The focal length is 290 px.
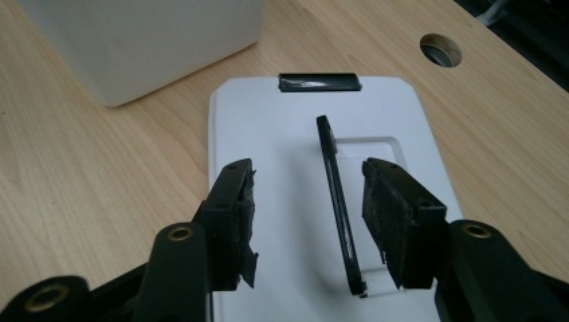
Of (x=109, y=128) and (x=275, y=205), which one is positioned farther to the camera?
(x=109, y=128)

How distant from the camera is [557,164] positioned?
0.928ft

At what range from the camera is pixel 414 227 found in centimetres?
7.3

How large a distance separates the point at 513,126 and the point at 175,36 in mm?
329

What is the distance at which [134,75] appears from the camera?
0.214m

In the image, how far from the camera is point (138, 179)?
8.41 inches

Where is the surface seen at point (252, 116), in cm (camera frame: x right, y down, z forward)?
(-2.3, -3.4, 21.7)

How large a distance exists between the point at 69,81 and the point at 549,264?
1.384ft

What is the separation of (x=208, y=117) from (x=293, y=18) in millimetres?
159

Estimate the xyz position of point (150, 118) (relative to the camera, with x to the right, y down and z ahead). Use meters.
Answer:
(-0.107, -0.035, 0.235)

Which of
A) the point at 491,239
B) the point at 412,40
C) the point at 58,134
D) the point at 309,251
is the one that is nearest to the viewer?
the point at 491,239

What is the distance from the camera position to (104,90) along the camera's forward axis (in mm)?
208

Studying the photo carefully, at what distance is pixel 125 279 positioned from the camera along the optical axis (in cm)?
6.3

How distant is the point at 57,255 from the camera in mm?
186

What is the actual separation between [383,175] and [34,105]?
26.5 cm

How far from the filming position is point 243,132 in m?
0.211

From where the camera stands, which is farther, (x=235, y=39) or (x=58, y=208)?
(x=235, y=39)

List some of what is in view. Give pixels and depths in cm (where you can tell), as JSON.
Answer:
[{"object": "black latch", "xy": [320, 81], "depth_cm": 24.0}, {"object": "thin black handle", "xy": [336, 201]}]
